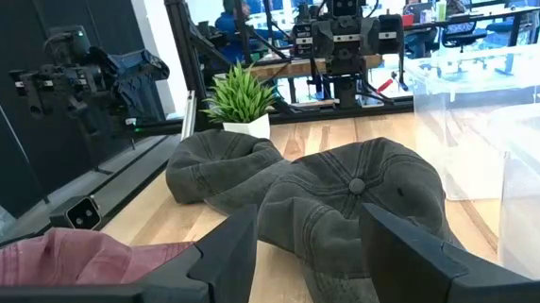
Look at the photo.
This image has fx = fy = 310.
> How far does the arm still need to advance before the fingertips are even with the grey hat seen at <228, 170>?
The grey hat seen at <228, 170>: 29.9cm.
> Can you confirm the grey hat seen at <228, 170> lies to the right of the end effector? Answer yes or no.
no
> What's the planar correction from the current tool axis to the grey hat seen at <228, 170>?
It's 8.9cm to the left and 9.2cm down.
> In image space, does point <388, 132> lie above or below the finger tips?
In the image, point <388, 132> is above the finger tips.
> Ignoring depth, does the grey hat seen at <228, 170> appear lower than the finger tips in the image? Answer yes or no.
No.
